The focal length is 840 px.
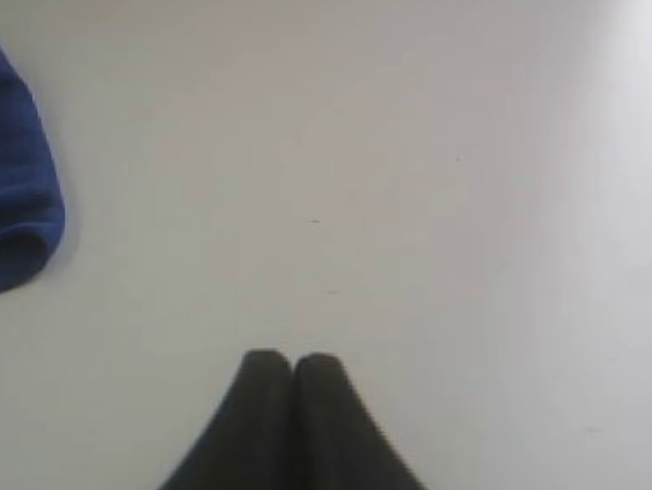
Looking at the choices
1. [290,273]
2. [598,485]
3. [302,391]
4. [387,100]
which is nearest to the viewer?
[302,391]

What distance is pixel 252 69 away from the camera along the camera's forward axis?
509mm

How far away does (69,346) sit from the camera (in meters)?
0.33

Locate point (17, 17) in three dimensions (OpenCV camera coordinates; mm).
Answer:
(-207, -152, 553)

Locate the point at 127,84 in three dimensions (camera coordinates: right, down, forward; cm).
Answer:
(-11.8, -9.5, 49.1)

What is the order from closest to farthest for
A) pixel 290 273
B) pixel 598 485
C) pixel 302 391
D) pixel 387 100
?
1. pixel 302 391
2. pixel 598 485
3. pixel 290 273
4. pixel 387 100

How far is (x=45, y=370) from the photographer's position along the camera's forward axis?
325 mm

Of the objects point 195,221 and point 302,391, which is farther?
point 195,221

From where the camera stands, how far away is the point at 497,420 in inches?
12.39

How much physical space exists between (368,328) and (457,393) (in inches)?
1.78

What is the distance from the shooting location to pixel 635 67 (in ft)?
1.71

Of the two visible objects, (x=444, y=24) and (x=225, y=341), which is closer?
(x=225, y=341)

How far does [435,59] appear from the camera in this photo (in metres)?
0.53

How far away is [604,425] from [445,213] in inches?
5.05

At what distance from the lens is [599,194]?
42.2 centimetres

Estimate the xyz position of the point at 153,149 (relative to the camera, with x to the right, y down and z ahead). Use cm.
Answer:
(-9.1, -5.0, 43.9)

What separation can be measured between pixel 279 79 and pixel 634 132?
201mm

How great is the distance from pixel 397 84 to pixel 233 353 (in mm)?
230

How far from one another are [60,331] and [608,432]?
0.695 ft

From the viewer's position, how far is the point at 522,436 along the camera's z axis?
0.31 m

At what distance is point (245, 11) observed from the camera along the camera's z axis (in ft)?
1.87

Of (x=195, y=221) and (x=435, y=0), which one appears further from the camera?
(x=435, y=0)

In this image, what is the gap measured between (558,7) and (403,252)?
292mm
